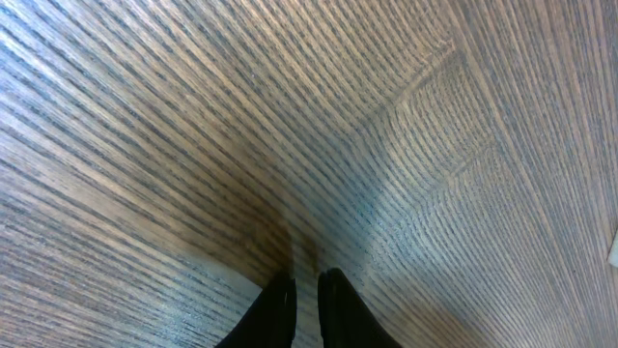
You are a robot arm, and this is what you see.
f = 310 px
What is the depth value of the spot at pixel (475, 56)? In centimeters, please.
The spot at pixel (475, 56) appears at a camera distance of 9.0cm.
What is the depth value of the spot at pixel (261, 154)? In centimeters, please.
The spot at pixel (261, 154) appears at a camera distance of 7.9cm.
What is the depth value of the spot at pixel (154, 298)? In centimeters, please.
The spot at pixel (154, 298) appears at a camera distance of 8.4cm.
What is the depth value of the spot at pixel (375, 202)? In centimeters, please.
The spot at pixel (375, 202) appears at a camera distance of 9.8cm.
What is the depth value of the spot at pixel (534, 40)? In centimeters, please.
The spot at pixel (534, 40) appears at a camera distance of 9.5cm.
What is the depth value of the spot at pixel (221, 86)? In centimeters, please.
The spot at pixel (221, 86) appears at a camera distance of 7.0cm.
